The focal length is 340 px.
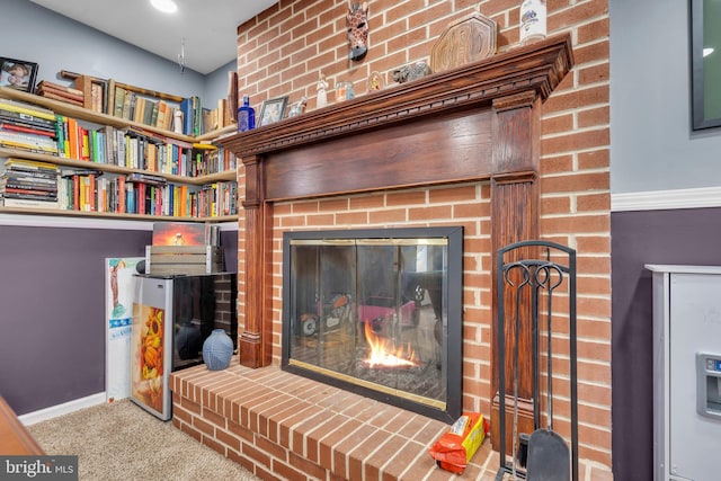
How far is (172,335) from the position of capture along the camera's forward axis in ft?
6.85

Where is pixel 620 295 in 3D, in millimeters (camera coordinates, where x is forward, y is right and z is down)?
(1230, 927, 197)

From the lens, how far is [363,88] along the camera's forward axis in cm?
173

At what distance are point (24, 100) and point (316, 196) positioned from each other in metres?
1.90

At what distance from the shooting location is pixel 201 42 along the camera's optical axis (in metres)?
2.57

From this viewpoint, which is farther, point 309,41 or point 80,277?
point 80,277

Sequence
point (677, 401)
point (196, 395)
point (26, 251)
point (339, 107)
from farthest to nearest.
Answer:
point (26, 251) > point (196, 395) > point (339, 107) > point (677, 401)

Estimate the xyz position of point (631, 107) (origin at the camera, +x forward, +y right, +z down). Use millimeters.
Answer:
(1230, 968, -475)

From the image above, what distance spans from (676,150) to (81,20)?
3448 millimetres

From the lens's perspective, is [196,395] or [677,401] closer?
[677,401]

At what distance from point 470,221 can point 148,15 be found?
248cm

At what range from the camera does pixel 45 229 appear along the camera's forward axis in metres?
2.21

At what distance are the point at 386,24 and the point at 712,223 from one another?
4.95 ft

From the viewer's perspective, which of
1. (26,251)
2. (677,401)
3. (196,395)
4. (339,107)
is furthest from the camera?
(26,251)

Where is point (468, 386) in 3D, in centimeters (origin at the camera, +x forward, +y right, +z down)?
(140, 44, 59)

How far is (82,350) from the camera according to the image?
2.37 meters

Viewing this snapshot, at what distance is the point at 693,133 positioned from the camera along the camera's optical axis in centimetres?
115

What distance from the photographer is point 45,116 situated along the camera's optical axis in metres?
2.11

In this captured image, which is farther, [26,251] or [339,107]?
[26,251]

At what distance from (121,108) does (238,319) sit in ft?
5.70

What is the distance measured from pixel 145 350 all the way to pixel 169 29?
2214mm

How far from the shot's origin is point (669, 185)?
1174 mm

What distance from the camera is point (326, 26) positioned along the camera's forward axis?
189cm
